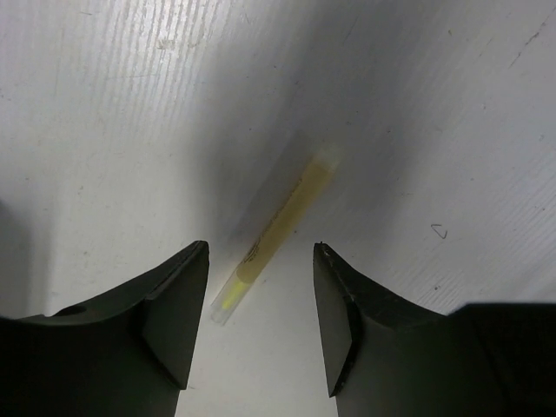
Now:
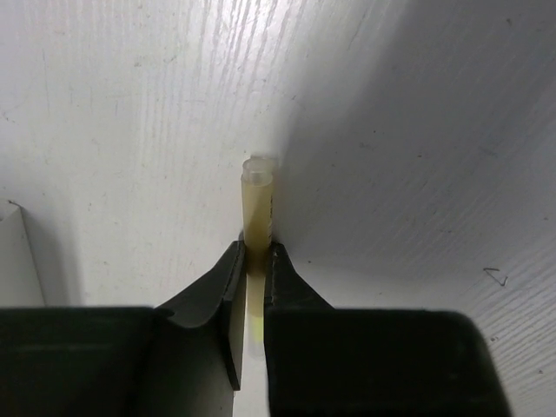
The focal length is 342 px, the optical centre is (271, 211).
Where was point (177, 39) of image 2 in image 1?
[203, 27]
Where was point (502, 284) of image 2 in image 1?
[443, 237]
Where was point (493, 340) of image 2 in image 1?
[436, 288]
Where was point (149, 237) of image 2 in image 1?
[142, 219]
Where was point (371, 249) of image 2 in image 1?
[348, 215]
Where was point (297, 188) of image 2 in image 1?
[292, 161]
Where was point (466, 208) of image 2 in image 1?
[419, 174]
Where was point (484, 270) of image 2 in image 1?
[431, 226]
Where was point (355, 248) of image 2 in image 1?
[335, 215]
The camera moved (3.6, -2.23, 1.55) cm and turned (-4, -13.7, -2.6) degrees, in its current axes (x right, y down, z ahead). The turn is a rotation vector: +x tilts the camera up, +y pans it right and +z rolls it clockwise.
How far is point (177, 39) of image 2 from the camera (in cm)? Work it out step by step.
Match in image 1: (203, 27)
Lens distortion: small
Corrected for the turn = (203, 27) rotated by (4, 13.7, 2.6) degrees = (294, -3)
Parallax in x = 294 − 177 = 117 px
Pixels from centre = 294 − 271 = 23 px
Depth = (focal length × move right − pixels from centre × move ahead) ÷ parallax = (342 × 3.6 − 23 × 1.55) ÷ 117 = (1231.2 − 35.65) ÷ 117 = 1195.55 ÷ 117 = 10.2 cm
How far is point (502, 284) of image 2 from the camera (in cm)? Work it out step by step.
Match in image 1: (443, 237)
Lens distortion: small
Corrected for the turn = (443, 237) rotated by (4, 13.7, 2.6) degrees = (560, 227)
Parallax in x = 560 − 502 = 58 px
Pixels from centre = 560 − 271 = 289 px
Depth = (focal length × move right − pixels from centre × move ahead) ÷ parallax = (342 × 3.6 − 289 × 1.55) ÷ 58 = (1231.2 − 447.95) ÷ 58 = 783.25 ÷ 58 = 13.5 cm
